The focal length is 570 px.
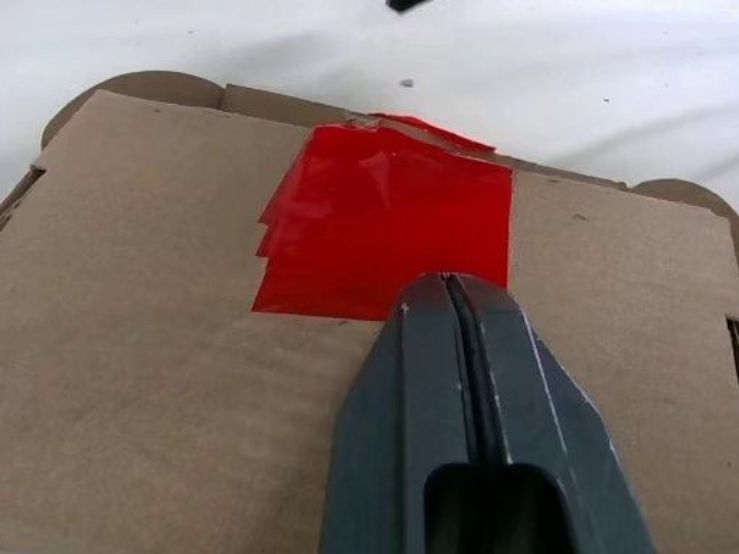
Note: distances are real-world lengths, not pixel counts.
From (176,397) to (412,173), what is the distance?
0.066 m

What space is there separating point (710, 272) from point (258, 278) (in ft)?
0.297

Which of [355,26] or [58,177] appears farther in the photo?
[355,26]

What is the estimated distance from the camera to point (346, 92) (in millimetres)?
242

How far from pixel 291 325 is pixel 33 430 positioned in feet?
0.134

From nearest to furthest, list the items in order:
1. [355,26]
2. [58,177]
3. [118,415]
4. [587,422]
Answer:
[587,422], [118,415], [58,177], [355,26]

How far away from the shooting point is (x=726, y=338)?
0.104 metres

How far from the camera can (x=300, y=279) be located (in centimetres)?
10.7

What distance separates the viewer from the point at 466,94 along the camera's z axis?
245mm

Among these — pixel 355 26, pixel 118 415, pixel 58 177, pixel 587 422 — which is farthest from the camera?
pixel 355 26

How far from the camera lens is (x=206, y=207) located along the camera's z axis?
4.66 inches

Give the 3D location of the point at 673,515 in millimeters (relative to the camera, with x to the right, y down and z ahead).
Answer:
(46, 36, 83)

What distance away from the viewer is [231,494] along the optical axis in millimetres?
81

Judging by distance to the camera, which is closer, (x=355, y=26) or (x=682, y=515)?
(x=682, y=515)

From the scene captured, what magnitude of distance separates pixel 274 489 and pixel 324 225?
0.175ft

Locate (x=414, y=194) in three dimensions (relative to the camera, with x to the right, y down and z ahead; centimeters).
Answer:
(1.0, -1.8, 12.1)

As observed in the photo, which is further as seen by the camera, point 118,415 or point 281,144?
point 281,144

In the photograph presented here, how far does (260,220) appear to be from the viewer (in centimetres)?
11.7

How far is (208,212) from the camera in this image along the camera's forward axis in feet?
0.386

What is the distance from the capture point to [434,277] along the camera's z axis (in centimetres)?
9.5

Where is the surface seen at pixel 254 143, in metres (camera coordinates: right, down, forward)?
(-0.026, -0.030, 0.129)
